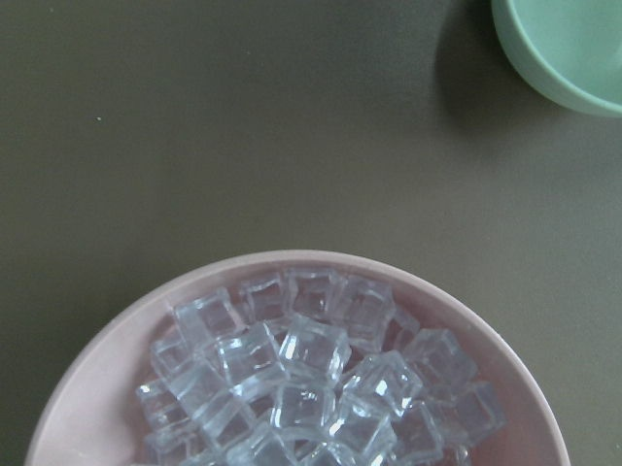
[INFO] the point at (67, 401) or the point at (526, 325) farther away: The point at (526, 325)
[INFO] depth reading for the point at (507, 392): 0.18 metres
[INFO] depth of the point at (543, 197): 0.26 metres
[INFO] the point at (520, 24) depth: 0.20 metres
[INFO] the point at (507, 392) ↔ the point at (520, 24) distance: 0.16 metres
